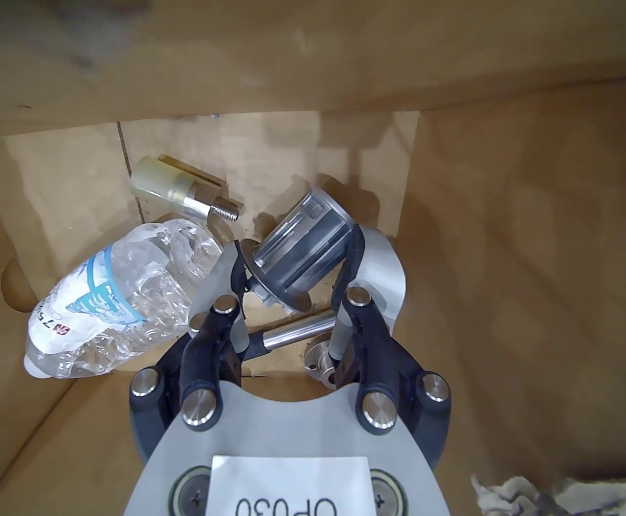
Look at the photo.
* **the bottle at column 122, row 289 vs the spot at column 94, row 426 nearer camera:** bottle at column 122, row 289
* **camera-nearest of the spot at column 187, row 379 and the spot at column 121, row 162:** spot at column 187, row 379
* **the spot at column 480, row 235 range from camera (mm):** 95
